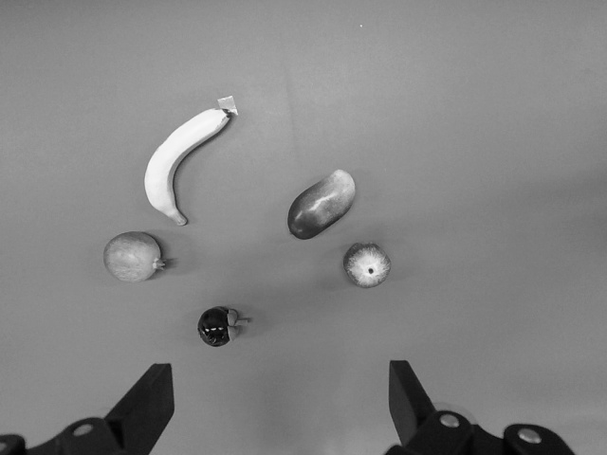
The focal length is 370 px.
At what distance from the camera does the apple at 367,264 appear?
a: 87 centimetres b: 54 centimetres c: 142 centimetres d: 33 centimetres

b

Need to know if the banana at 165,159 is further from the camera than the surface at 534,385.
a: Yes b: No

b

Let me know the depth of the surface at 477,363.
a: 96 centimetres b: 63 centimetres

b

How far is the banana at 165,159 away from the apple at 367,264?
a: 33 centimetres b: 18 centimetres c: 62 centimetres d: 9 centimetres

a

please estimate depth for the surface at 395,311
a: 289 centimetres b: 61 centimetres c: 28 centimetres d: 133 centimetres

b

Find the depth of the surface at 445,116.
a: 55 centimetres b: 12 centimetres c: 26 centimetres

a

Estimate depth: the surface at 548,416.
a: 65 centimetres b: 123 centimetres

a

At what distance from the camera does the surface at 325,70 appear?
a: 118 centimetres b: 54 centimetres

b

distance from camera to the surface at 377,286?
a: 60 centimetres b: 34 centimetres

a

